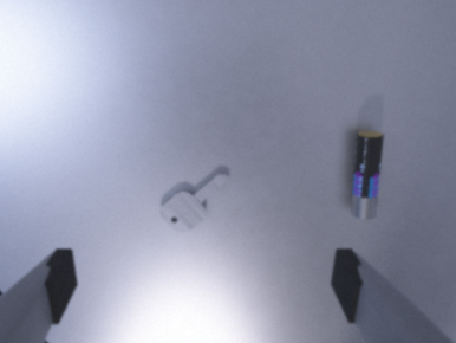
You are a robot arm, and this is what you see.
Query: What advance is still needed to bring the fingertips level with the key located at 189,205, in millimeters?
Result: For the fingertips to be even with the key located at 189,205, the arm must advance 87 mm.
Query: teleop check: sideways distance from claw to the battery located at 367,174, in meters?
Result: Measured sideways from the fingers, the position of the battery located at 367,174 is 0.091 m right.
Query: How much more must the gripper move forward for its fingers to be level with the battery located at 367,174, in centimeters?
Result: The forward distance from the fingertips along the gripper's axis to the battery located at 367,174 is 7.8 cm.
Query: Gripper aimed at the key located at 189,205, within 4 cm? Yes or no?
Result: yes
